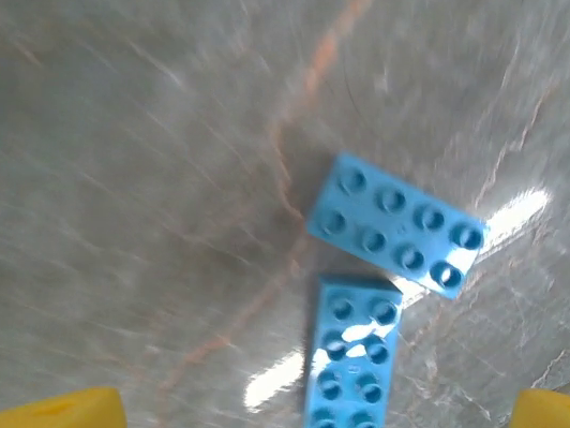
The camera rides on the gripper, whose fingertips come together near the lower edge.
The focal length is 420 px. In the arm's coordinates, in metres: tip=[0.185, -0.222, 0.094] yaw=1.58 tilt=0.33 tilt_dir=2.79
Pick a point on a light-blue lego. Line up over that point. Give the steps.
Light-blue lego: at (370, 214)
Going straight down, the gripper lands at: (294, 306)
Offset right in the image ≈ 0.027 m
Offset up in the image ≈ 0.039 m
Image right, in the arm's axes = (cos(yaw), sin(yaw)) = (cos(1.58), sin(1.58)) = (-0.009, 1.000)
Image up, in the arm's axes = (-sin(yaw), cos(yaw)) = (-1.000, -0.009)
Move = offset right × image right + offset up × image up = 0.027 × (-0.009, 1.000) + 0.039 × (-1.000, -0.009) = (-0.039, 0.027) m
Goal = tip + move = (0.185, -0.222) + (-0.039, 0.027) = (0.146, -0.195) m
Length of the move = √((-0.039)² + 0.027²) = 0.047 m
Lined up before moving (within 0.02 m)? 0.047 ≥ 0.02, so no
